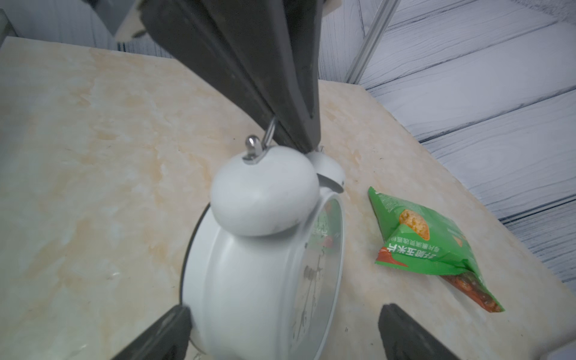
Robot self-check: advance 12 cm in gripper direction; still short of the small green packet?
No
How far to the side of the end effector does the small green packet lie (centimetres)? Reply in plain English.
13.5 cm to the right.
